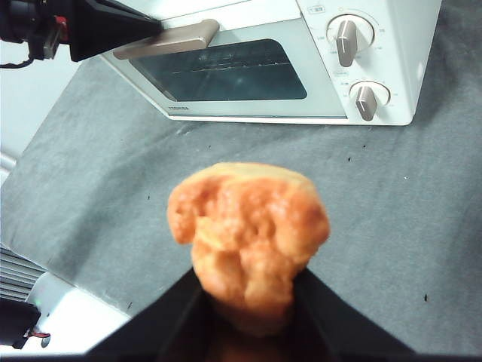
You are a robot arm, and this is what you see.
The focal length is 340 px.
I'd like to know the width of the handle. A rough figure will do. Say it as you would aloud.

One inch

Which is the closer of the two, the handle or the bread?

The bread

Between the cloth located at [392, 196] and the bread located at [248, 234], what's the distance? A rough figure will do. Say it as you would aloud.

Twelve inches

